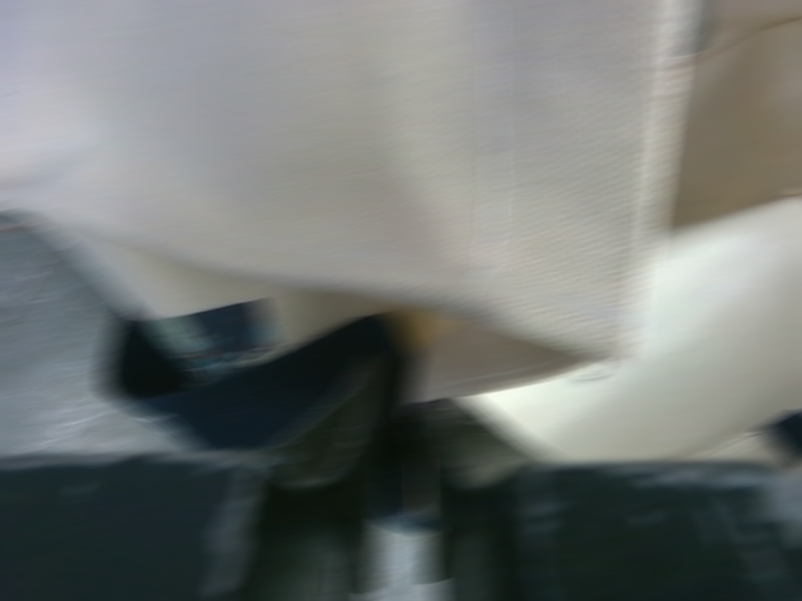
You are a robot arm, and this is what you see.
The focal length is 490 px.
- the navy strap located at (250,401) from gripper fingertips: 1.8 inches
